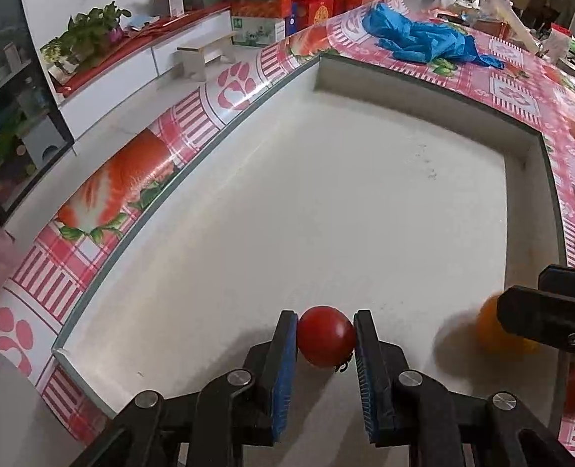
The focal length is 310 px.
Depth reading at pixel <445, 323>? Answer in a sentence. Answer: Pixel <445, 323> sits 0.134 m from the camera.
Find out if pixel <202, 192> is farther than 0.1 m from the camera Answer: yes
Give me the range from the camera to pixel <497, 63>. Answer in a sentence. Answer: The distance from the camera to pixel <497, 63> is 0.352 m.
From this vantage point, how far off is pixel <453, 435>? Answer in a sentence. Answer: Pixel <453, 435> appears at a camera distance of 0.050 m.
Find the distance between pixel <550, 382> and pixel <353, 203>. Tell me briefly. Answer: Straight-line distance, pixel <550, 382> to pixel <353, 203>: 0.149 m.
Out of pixel <481, 46> and pixel <353, 203>, which one is the farther away? Answer in a sentence. Answer: Between pixel <481, 46> and pixel <353, 203>, the one lying at greater depth is pixel <481, 46>.
Where along the depth axis is pixel <550, 382>, counting from the camera? Answer in a sentence. Answer: Pixel <550, 382> is at a depth of 0.090 m.
What's the as-the-crow-flies distance from pixel <202, 192> to pixel <453, 435>? Answer in a sentence. Answer: A string stretched from pixel <202, 192> to pixel <453, 435> would measure 0.169 m.
